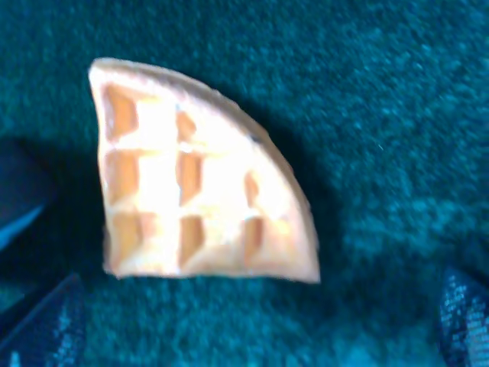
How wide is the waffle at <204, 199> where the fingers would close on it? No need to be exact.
7 cm
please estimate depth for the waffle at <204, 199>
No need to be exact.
16 cm
